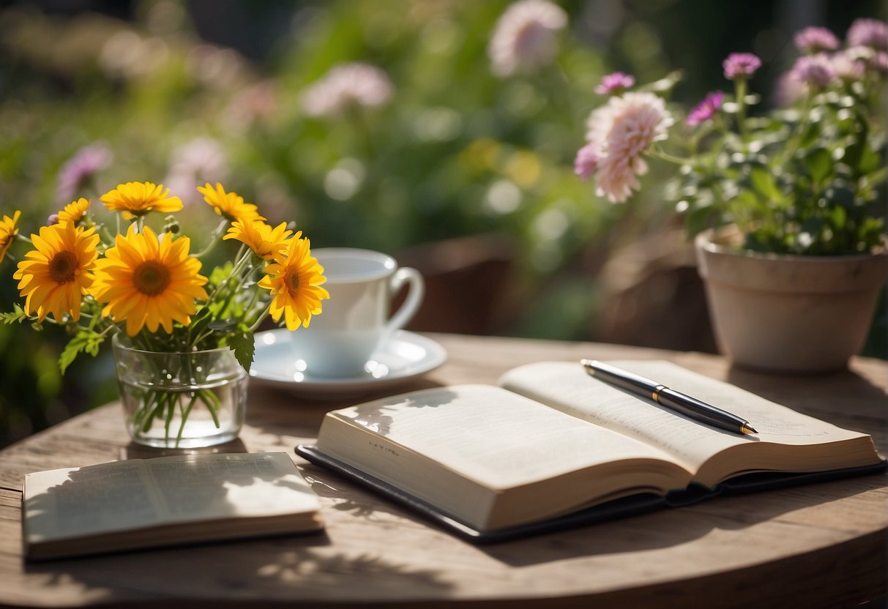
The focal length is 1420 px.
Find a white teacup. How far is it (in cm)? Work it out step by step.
Location: (354, 312)
Endpoints: (313, 375), (390, 257)
Apparent span = sqrt((390 - 313)**2 + (375 - 257)**2) = 141 px
Real span ~ 8.9 cm
Distance from the camera = focal length * real span / apparent span = 1420 * 8.9 / 141 = 89.6 cm
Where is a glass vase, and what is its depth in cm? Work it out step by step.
Location: (180, 395)
Endpoints: (118, 383), (244, 408)
Apparent span = sqrt((244 - 118)**2 + (408 - 383)**2) = 128 px
Real span ~ 7.2 cm
Distance from the camera = focal length * real span / apparent span = 1420 * 7.2 / 128 = 79.9 cm
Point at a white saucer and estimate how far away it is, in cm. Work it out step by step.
Location: (374, 378)
Endpoints: (250, 368), (445, 359)
Apparent span = sqrt((445 - 250)**2 + (368 - 359)**2) = 195 px
Real span ~ 12.8 cm
Distance from the camera = focal length * real span / apparent span = 1420 * 12.8 / 195 = 93.2 cm
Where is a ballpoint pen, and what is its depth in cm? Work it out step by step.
Location: (667, 397)
Endpoints: (580, 361), (755, 432)
Apparent span = sqrt((755 - 580)**2 + (432 - 361)**2) = 189 px
Real span ~ 10.4 cm
Distance from the camera = focal length * real span / apparent span = 1420 * 10.4 / 189 = 78.1 cm
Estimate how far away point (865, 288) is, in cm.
90.7
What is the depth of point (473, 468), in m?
0.69
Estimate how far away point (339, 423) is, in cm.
77.0
